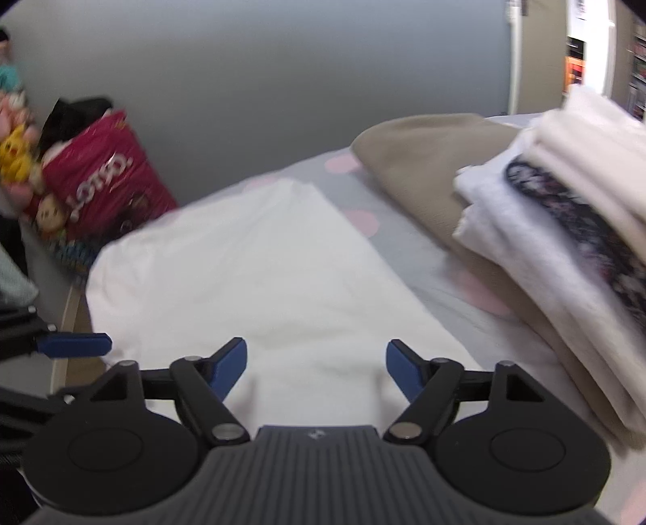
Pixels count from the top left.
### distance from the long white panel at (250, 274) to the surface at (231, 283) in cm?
2.0 centimetres

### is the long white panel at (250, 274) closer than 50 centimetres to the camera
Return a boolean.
True

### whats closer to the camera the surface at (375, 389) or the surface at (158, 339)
The surface at (375, 389)

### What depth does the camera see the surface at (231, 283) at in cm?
27.1 centimetres

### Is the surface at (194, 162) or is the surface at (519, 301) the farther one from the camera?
The surface at (194, 162)

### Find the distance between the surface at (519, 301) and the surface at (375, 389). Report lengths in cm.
15.4 centimetres

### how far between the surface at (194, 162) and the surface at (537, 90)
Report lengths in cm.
190.8 centimetres

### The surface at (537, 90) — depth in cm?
118.3 centimetres

